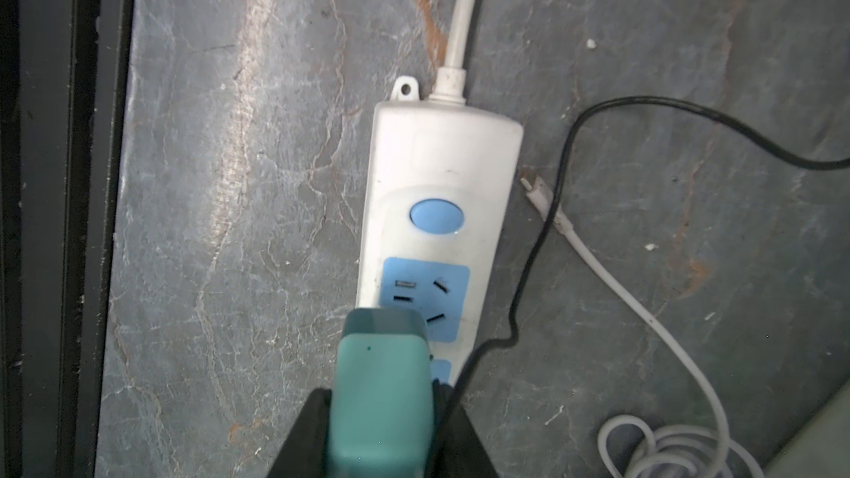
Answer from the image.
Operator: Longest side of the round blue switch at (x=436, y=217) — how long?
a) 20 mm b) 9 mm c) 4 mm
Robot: a
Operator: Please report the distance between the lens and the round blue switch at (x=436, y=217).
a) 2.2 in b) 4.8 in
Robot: b
